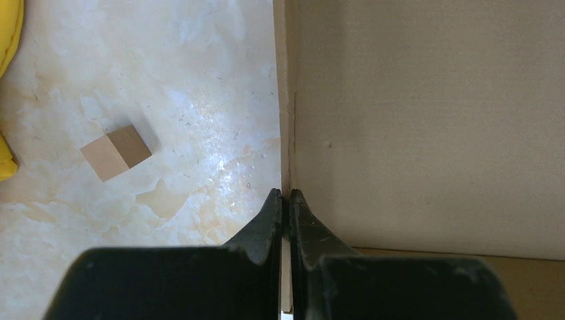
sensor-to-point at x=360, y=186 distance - 0.188 metres
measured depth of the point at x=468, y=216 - 0.186 metres
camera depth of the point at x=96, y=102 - 0.192 metres
